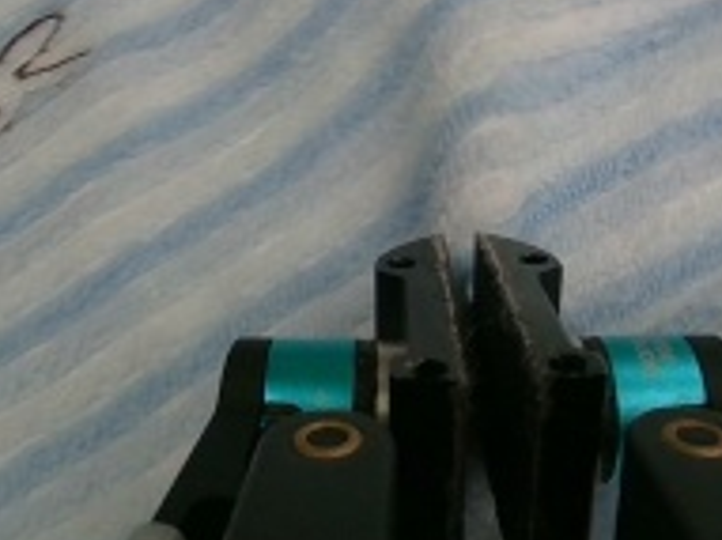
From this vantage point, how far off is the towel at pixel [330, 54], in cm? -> roughly 14.0 centimeters
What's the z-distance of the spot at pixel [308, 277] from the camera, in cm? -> roughly 12.0 centimeters
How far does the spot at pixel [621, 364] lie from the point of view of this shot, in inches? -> roughly 3.1 inches
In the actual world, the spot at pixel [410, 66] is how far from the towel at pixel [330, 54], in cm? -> roughly 1.4 centimeters
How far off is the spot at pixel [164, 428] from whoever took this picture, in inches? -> roughly 4.4 inches
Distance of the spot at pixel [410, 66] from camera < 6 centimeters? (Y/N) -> N
